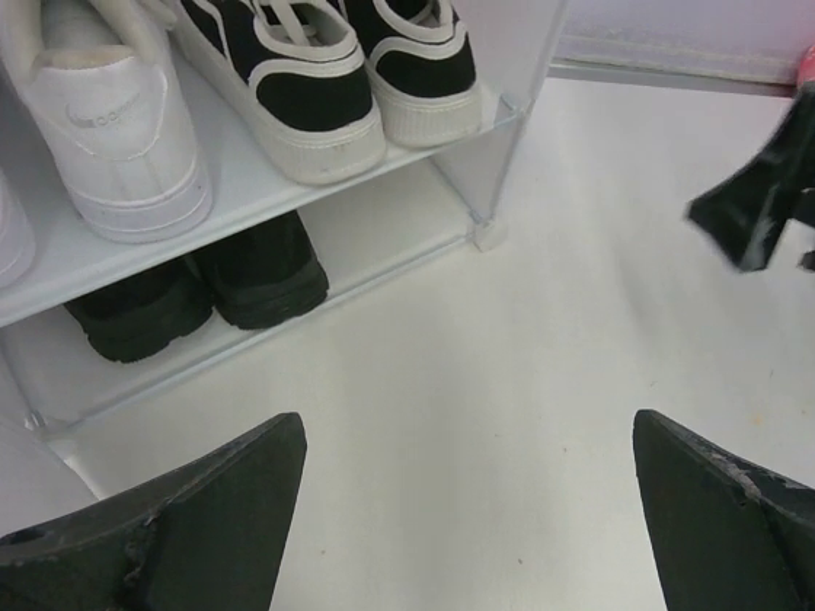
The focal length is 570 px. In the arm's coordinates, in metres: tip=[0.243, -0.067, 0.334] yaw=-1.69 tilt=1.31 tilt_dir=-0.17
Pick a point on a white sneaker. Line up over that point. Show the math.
White sneaker: pixel (89, 66)
Spot straight below the gripper: (387, 542)
Gap right in the image ≈ -0.153 m
Gap up in the image ≈ 0.166 m
Image right, in the arm's axes = (cos(yaw), sin(yaw)) = (cos(-1.69), sin(-1.69)) = (-0.119, -0.993)
Image up, in the arm's axes = (-sin(yaw), cos(yaw)) = (0.993, -0.119)
Move = gap right · image right + gap up · image up = -0.153 · (-0.119, -0.993) + 0.166 · (0.993, -0.119) = (0.183, 0.132) m
Target = tip + move = (0.243, -0.067) + (0.183, 0.132) = (0.426, 0.065) m
Distance to move = √(0.183² + 0.132²) = 0.226 m
Lined up to begin with (within 0.02 m)? 0.226 ≥ 0.02, so no
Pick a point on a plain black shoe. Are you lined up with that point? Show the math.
Plain black shoe: pixel (131, 319)
Spot straight below the gripper: (387, 542)
Gap right in the image ≈ -0.191 m
Gap up in the image ≈ 0.139 m
Image right, in the arm's axes = (cos(yaw), sin(yaw)) = (cos(-1.69), sin(-1.69)) = (-0.119, -0.993)
Image up, in the arm's axes = (-sin(yaw), cos(yaw)) = (0.993, -0.119)
Move = gap right · image right + gap up · image up = -0.191 · (-0.119, -0.993) + 0.139 · (0.993, -0.119) = (0.161, 0.173) m
Target = tip + move = (0.243, -0.067) + (0.161, 0.173) = (0.404, 0.106) m
Distance to move = √(0.161² + 0.173²) = 0.236 m
Lined up (within 0.02 m)? 0.236 ≥ 0.02, so no
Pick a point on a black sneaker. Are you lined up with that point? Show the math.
Black sneaker: pixel (264, 272)
Spot straight below the gripper: (387, 542)
Gap right in the image ≈ -0.106 m
Gap up in the image ≈ 0.183 m
Image right, in the arm's axes = (cos(yaw), sin(yaw)) = (cos(-1.69), sin(-1.69)) = (-0.119, -0.993)
Image up, in the arm's axes = (-sin(yaw), cos(yaw)) = (0.993, -0.119)
Move = gap right · image right + gap up · image up = -0.106 · (-0.119, -0.993) + 0.183 · (0.993, -0.119) = (0.194, 0.083) m
Target = tip + move = (0.243, -0.067) + (0.194, 0.083) = (0.437, 0.016) m
Distance to move = √(0.194² + 0.083²) = 0.211 m
Lined up (within 0.02 m)? 0.211 ≥ 0.02, so no
